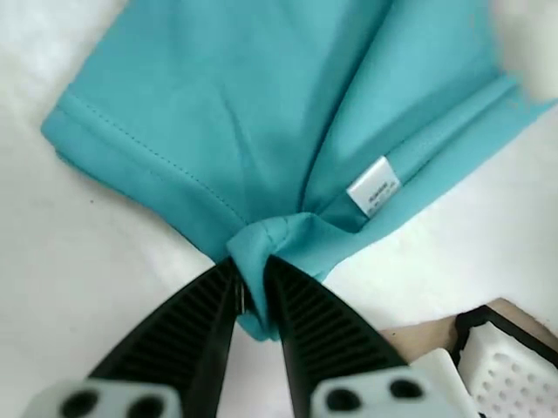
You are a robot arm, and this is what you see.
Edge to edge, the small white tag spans 2 cm.
